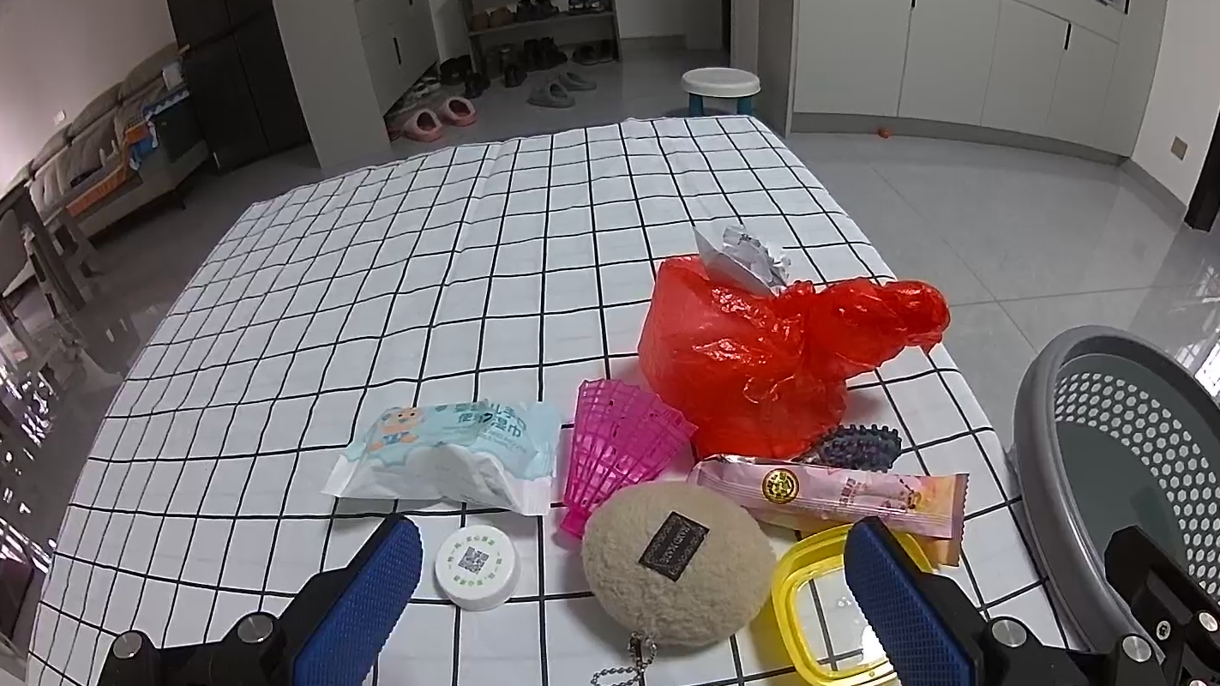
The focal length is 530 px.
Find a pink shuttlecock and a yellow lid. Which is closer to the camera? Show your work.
Pink shuttlecock: at (618, 445), depth ≈ 22.3 cm
Yellow lid: at (831, 613), depth ≈ 19.5 cm
Depths: 19.5 < 22.3
Answer: yellow lid
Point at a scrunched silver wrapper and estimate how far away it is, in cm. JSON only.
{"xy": [742, 252], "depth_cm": 21.4}
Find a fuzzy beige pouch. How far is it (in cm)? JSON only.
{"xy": [677, 573], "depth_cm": 17.5}
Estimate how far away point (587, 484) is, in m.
0.225
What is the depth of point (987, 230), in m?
1.195
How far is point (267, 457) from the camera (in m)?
0.269
